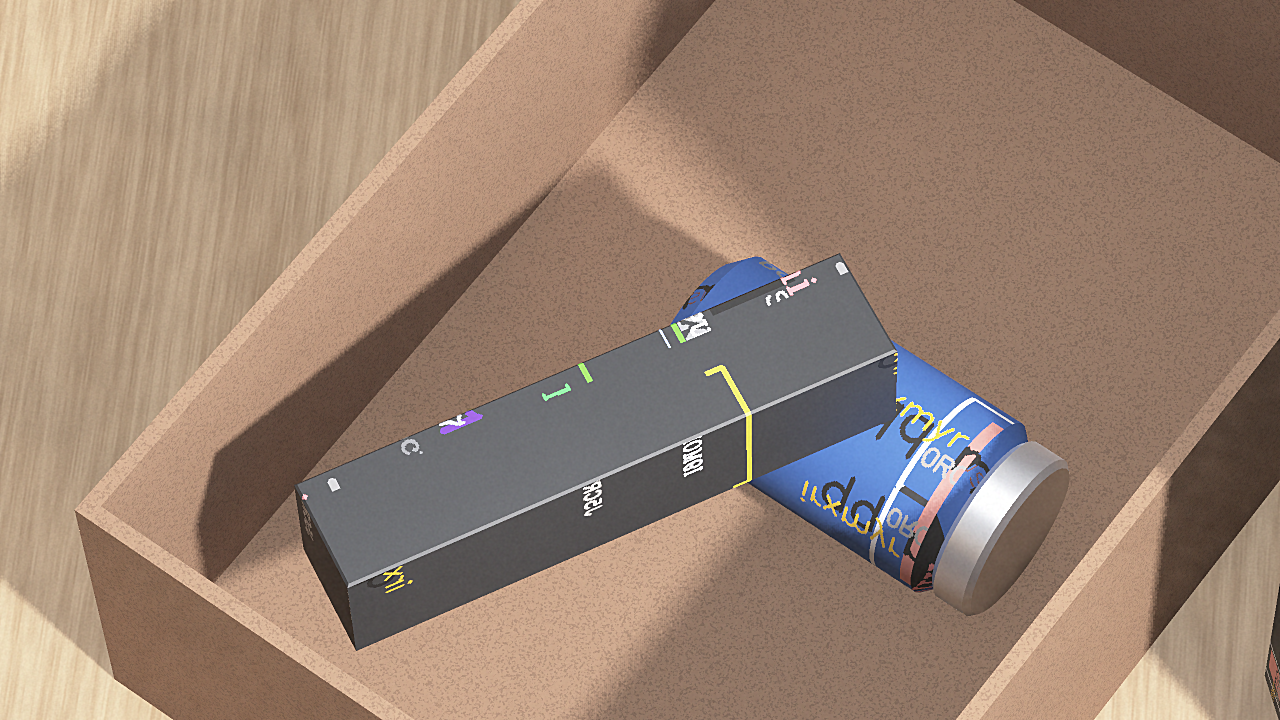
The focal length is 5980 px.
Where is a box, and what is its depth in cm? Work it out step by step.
Pixel: (597, 451)
Endpoints: (315, 572), (883, 328)
Size in the image = √((883 − 315)² + (572 − 328)²) = 618 px
Actual size ≈ 19.0 cm
Depth = focal length × actual size ÷ size in the image = 5980 × 19.0 ÷ 618 = 183.9 cm
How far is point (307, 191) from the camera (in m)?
1.99
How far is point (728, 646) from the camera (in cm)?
190.4
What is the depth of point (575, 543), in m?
1.84
